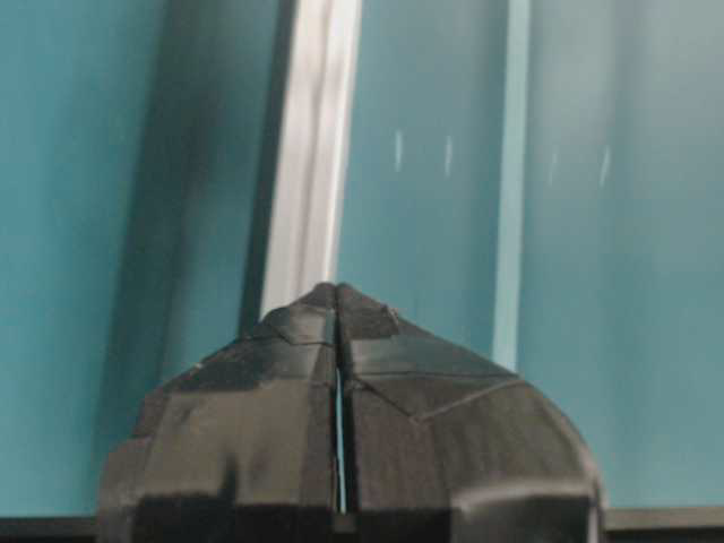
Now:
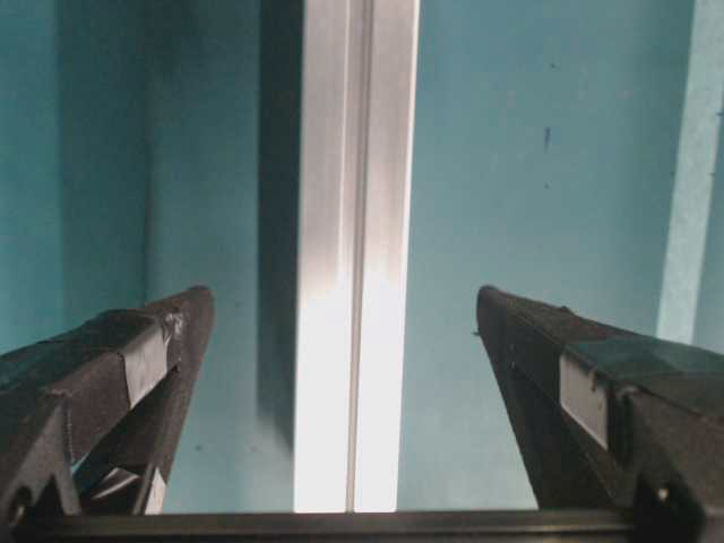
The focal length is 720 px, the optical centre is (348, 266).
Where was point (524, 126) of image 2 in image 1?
[401, 311]
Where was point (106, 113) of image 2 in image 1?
[155, 291]
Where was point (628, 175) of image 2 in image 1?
[462, 343]
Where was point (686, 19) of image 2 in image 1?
[490, 257]
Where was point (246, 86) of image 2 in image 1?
[240, 281]
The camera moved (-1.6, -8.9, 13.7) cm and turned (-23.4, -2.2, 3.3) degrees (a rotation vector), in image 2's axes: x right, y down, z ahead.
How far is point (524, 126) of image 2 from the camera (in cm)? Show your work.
Same point in image 1: (401, 311)
Lens distortion: small
Without the rotation = (401, 311) rotated by (23.4, 2.2, -3.3) degrees = (427, 2)
Parallax in y = 2 − 126 = -124 px
Pixels from centre = 2 − 266 = -264 px
Depth = (focal length × move down − pixels from centre × move ahead) / parallax = (720 × (-8.9) − (-264) × 13.7) / (-124) = (-6408 − (-3616.8)) / (-124) = -2791.2 / (-124) = 22.5 cm
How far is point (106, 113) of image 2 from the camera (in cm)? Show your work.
Same point in image 1: (155, 291)
Lens distortion: small
Without the rotation = (155, 291) rotated by (23.4, 2.2, -3.3) degrees = (165, -3)
Parallax in y = -3 − 113 = -116 px
Pixels from centre = -3 − 266 = -269 px
Depth = (focal length × move down − pixels from centre × move ahead) / parallax = (720 × (-8.9) − (-269) × 13.7) / (-116) = (-6408 − (-3685.3)) / (-116) = -2722.7 / (-116) = 23.5 cm
